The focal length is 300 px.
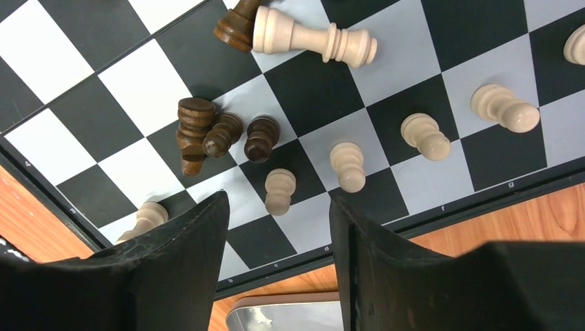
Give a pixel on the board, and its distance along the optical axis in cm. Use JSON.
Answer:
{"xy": [332, 90], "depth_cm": 13.7}

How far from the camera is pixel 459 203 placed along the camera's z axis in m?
0.16

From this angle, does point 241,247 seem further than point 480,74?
Yes

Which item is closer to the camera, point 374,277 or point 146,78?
point 374,277

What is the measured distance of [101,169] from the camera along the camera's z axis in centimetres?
16.5

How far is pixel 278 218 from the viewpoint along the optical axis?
0.570 ft

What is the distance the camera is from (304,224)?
174 millimetres

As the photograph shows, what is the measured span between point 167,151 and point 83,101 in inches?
1.82

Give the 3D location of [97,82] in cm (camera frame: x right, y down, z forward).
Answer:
(-9.2, -3.9, 14.1)

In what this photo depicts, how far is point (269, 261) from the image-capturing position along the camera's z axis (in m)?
0.19

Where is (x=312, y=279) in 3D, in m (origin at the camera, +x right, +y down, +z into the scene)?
(0.018, 0.089, 0.226)

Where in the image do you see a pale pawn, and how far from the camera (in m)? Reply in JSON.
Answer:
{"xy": [279, 191], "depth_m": 0.141}

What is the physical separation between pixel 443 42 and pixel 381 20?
0.03 m

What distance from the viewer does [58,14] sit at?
128mm

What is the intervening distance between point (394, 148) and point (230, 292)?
0.15 meters

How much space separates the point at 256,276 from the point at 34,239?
0.17 meters

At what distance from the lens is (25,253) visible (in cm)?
23.1

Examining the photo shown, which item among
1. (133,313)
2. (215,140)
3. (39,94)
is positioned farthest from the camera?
(39,94)

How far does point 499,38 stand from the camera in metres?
0.12
